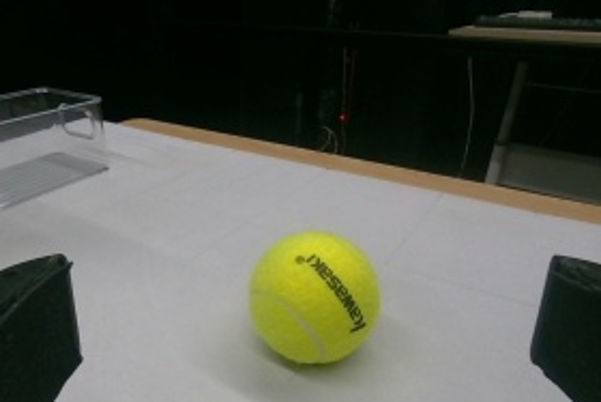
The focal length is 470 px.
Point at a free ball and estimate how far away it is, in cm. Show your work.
Location: (312, 297)
Edges: (315, 231), (315, 364)
Size in pixels = 364 - 231 = 133 px
Actual size ~ 6.3 cm
Depth = focal length * actual size / size in pixels = 470 * 6.3 / 133 = 22.3 cm
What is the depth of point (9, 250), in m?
0.345
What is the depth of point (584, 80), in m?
1.353
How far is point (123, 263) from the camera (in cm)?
32.9
